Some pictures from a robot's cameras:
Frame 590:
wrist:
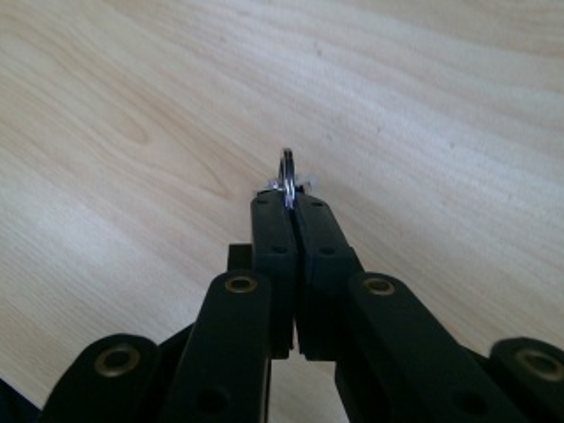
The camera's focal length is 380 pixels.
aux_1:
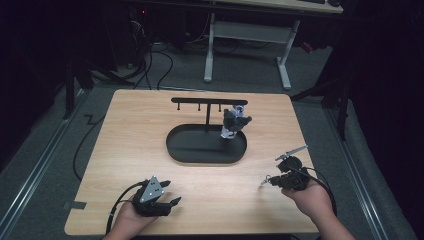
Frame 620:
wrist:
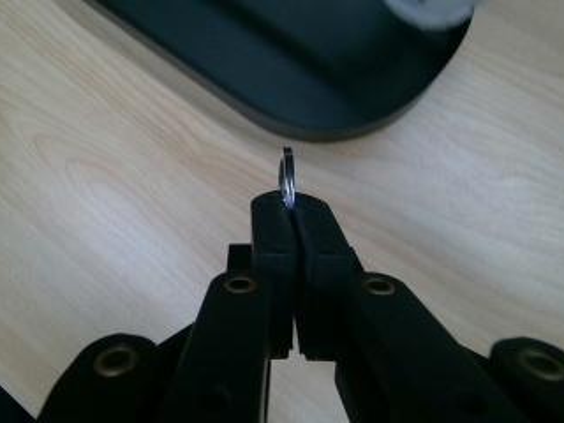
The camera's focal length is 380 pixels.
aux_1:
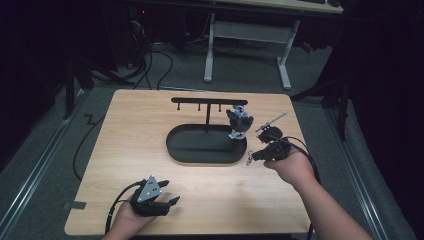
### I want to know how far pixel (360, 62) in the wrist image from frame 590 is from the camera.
18.1 centimetres

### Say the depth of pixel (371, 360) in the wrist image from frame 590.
6.2 centimetres

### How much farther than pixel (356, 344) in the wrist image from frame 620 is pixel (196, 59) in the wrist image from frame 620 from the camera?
17.3 centimetres

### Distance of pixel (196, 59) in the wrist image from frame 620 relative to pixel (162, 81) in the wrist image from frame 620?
2.6 centimetres

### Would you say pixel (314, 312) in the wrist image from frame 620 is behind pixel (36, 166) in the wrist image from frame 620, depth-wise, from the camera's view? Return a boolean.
false

